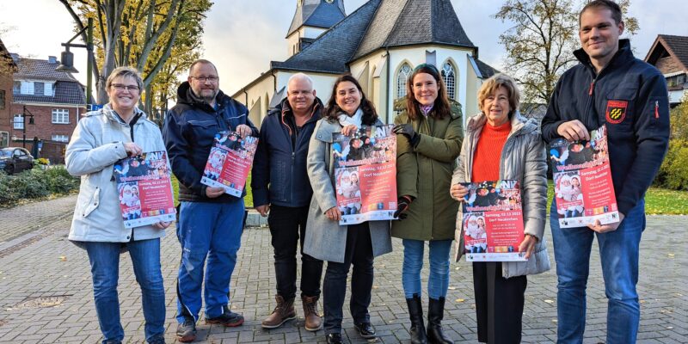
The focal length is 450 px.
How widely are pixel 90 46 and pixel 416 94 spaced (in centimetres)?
1304

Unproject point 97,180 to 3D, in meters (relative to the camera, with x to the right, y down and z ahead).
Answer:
(-1.78, 0.06, 3.26)

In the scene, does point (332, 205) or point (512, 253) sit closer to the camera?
point (512, 253)

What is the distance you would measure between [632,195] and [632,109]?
0.52 metres

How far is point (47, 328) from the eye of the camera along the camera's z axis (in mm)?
4289

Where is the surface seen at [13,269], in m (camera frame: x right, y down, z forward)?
(-4.92, 1.45, 6.70)

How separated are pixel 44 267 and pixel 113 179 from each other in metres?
4.79

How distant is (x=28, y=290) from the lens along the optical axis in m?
5.62

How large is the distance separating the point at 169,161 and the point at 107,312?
1.30 metres

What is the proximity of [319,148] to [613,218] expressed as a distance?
7.10 ft

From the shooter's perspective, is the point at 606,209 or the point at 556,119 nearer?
the point at 606,209

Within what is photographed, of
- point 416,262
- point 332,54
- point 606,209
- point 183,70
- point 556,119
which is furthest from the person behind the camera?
point 332,54

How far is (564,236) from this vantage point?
308 cm

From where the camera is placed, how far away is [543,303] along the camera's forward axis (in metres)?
5.05

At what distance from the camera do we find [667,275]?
254 inches

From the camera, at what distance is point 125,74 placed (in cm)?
338

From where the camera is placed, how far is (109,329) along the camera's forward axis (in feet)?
11.1

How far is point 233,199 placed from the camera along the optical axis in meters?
4.18

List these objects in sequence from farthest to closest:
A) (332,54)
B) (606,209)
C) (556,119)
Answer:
(332,54) > (556,119) > (606,209)

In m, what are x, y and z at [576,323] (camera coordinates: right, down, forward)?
(1.62, 1.06, 3.14)

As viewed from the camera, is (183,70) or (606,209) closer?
(606,209)

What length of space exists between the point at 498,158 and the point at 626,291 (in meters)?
1.16

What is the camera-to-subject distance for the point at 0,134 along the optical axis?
125 feet
